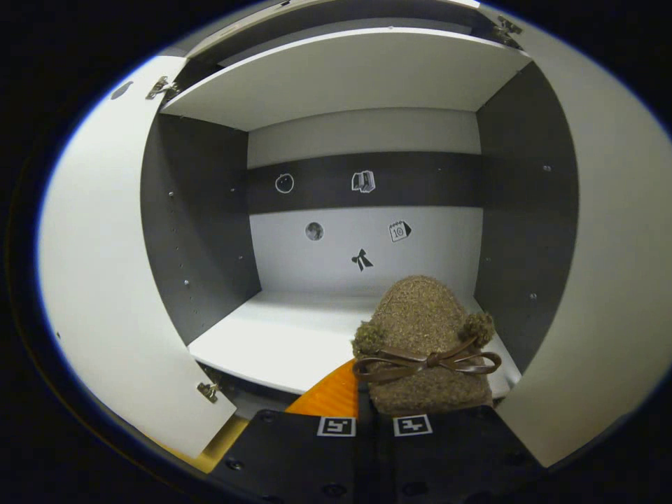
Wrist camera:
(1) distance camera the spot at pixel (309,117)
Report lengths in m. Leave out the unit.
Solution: 0.385
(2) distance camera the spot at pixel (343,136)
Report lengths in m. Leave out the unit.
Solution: 0.380
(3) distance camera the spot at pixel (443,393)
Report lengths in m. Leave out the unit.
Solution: 0.079
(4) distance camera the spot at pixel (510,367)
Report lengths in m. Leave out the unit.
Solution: 0.180
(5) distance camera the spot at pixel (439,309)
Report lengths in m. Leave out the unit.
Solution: 0.135
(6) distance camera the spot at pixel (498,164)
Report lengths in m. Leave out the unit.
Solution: 0.247
